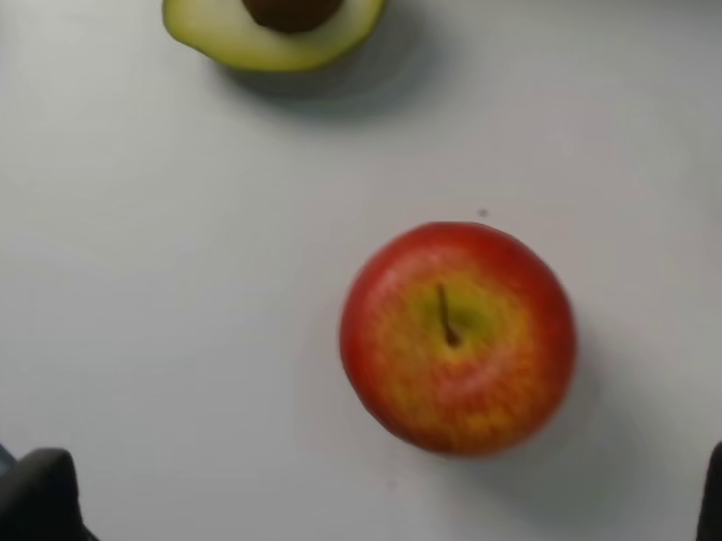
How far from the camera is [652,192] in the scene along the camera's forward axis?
321 millimetres

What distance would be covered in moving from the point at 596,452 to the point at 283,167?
169 millimetres

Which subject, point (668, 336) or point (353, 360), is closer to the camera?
point (353, 360)

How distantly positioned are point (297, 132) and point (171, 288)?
0.273ft

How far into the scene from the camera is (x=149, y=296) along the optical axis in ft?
1.07

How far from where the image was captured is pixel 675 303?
1.036ft

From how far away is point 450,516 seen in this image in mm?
311

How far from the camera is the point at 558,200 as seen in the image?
1.057 feet

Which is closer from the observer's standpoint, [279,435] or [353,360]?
[353,360]

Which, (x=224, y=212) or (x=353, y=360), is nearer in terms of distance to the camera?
(x=353, y=360)

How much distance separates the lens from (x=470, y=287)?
0.24 meters

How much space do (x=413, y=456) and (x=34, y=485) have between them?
0.23 m

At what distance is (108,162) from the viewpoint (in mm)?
333

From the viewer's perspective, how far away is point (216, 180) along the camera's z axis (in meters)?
0.33

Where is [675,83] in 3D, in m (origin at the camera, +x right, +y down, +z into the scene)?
(0.128, -0.076, 0.326)

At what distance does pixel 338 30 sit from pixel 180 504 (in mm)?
195

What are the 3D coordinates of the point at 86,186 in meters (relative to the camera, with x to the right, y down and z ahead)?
(-0.115, -0.035, 0.332)

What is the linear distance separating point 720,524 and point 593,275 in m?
0.21

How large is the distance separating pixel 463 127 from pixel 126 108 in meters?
0.14

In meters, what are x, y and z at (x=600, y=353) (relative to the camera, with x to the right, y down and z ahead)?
(0.095, 0.033, 0.314)

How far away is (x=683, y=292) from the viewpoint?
31.6 cm
